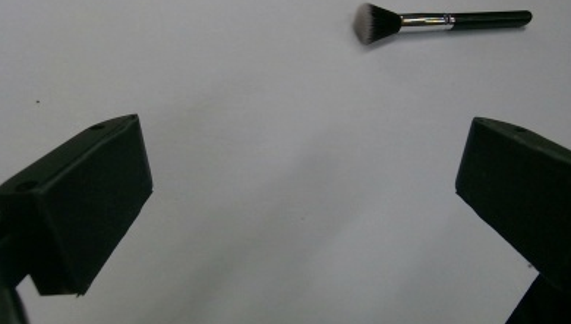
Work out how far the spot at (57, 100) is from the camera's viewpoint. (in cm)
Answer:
about 18.3 cm
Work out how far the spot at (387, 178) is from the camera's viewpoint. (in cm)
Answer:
about 18.3 cm
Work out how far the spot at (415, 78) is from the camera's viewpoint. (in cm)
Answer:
about 22.1 cm
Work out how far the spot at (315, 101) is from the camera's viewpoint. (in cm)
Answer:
about 20.2 cm
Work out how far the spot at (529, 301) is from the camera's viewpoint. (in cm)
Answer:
about 15.8 cm
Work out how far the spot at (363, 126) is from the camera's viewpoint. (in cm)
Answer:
about 19.8 cm
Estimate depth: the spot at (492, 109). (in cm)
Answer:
about 21.6 cm
